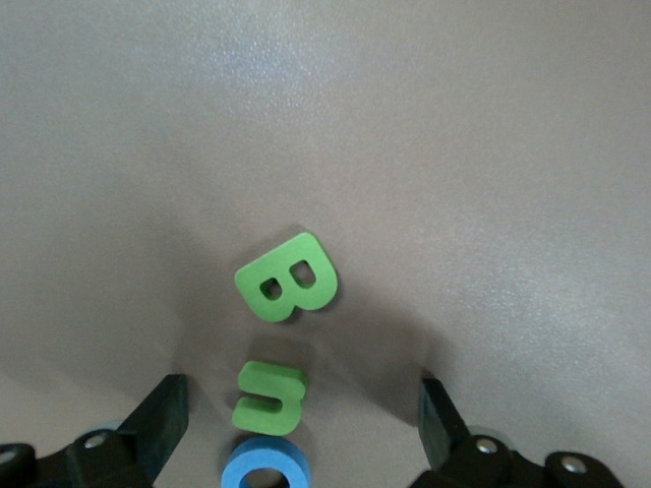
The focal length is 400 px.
Width-wise, the green letter located at <272, 268> comes in at 3 cm.
The camera sees the green letter located at <272, 268> at a depth of 13 cm.
